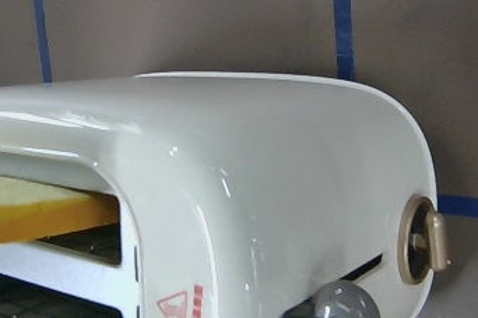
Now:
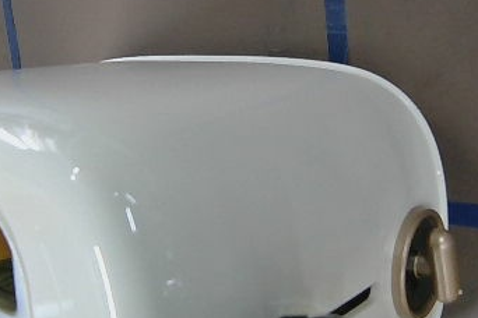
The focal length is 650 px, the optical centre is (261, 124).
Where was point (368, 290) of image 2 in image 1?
[379, 257]
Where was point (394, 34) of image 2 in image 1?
[393, 58]
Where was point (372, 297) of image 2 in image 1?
[382, 263]
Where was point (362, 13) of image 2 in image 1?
[367, 40]
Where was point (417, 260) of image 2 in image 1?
[415, 236]
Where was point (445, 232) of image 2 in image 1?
[437, 213]
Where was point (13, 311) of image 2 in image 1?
[116, 264]
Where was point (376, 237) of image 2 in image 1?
[386, 215]
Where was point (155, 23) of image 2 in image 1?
[183, 44]
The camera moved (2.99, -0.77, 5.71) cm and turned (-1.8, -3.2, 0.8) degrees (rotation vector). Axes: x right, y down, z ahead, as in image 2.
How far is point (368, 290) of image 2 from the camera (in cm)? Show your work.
In image 1: (379, 257)
Lens distortion: small
Without the rotation = (379, 257) rotated by (1.8, 3.2, -0.8) degrees = (418, 235)
Disparity in y = 235 - 290 = -55 px
Pixels from centre = 235 - 124 = 111 px
Depth = (focal length · move down - pixels from centre · move ahead) / disparity = (650 · (-0.77) - 111 · 5.71) / (-55) = (-500.5 - 633.81) / (-55) = -1134.31 / (-55) = 20.6 cm
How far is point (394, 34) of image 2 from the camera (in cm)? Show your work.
In image 1: (393, 58)
Lens distortion: small
Without the rotation = (393, 58) rotated by (1.8, 3.2, -0.8) degrees = (431, 34)
Disparity in x = 431 - 394 = 37 px
Pixels from centre = 431 - 261 = 170 px
Depth = (focal length · move right - pixels from centre · move ahead) / disparity = (650 · 2.99 - 170 · 5.71) / 37 = (1943.5 - 970.7) / 37 = 972.8 / 37 = 26.3 cm
